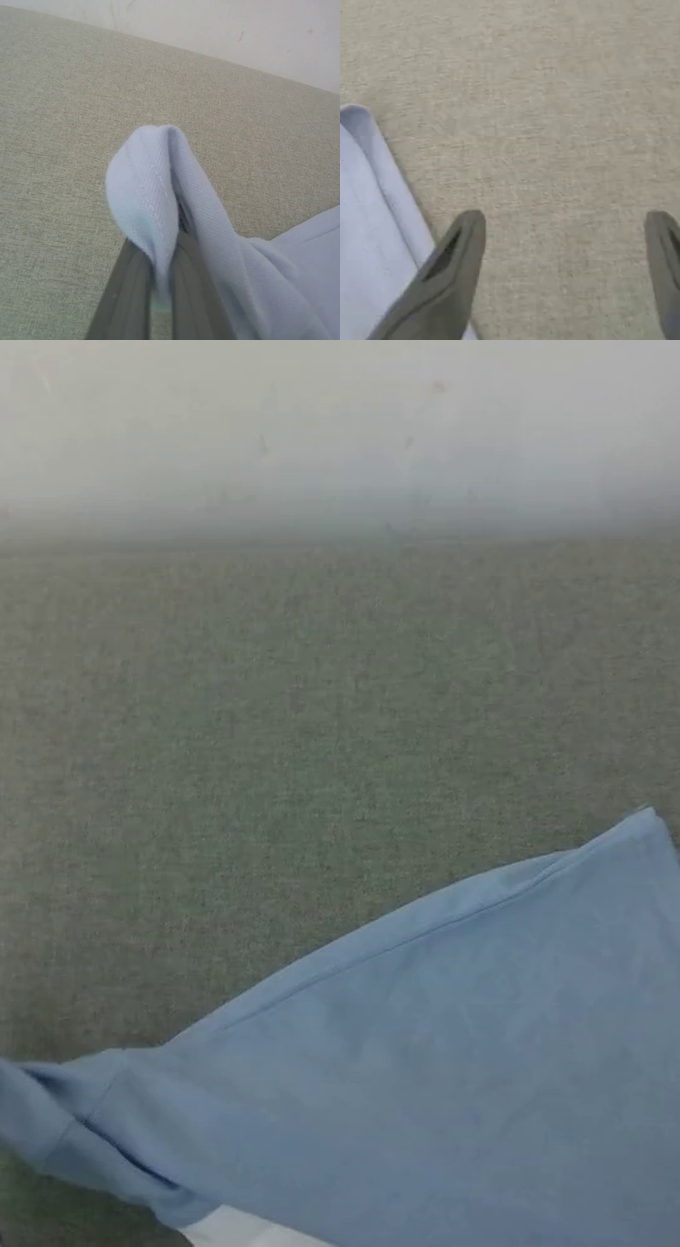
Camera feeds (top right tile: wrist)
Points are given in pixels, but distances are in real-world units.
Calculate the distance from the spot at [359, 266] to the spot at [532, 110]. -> 11.1 cm
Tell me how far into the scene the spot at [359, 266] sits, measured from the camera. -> 19.4 cm
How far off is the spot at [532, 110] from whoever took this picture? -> 22.3 cm
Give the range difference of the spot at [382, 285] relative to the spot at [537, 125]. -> -3.1 cm
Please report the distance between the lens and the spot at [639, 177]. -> 18.9 cm
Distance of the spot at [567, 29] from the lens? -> 25.7 cm
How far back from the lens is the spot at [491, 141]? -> 21.7 cm
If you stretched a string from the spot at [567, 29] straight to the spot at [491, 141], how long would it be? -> 9.2 cm
